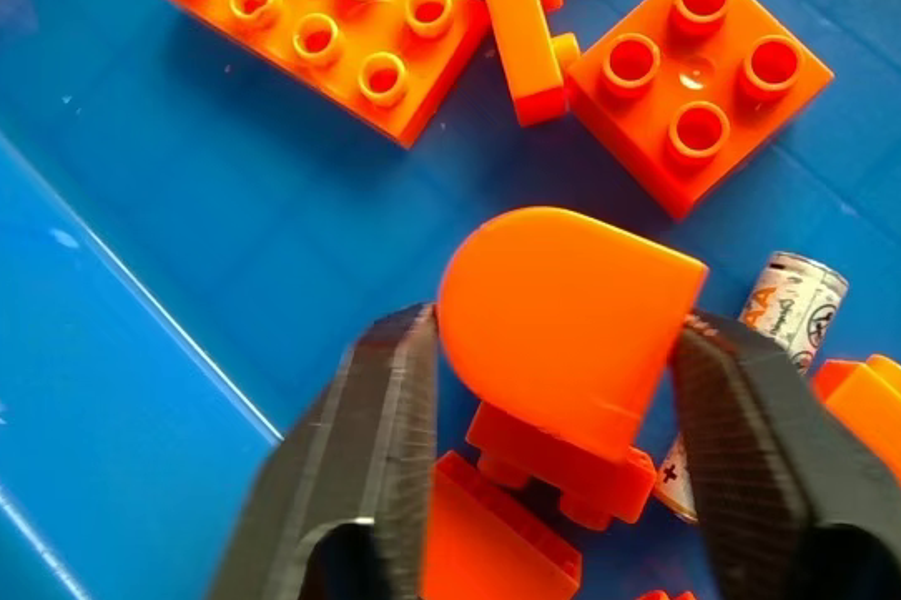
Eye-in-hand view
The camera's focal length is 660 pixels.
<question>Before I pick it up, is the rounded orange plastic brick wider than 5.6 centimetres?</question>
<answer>No.</answer>
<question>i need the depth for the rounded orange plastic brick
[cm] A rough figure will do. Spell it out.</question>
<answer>Nine centimetres.</answer>
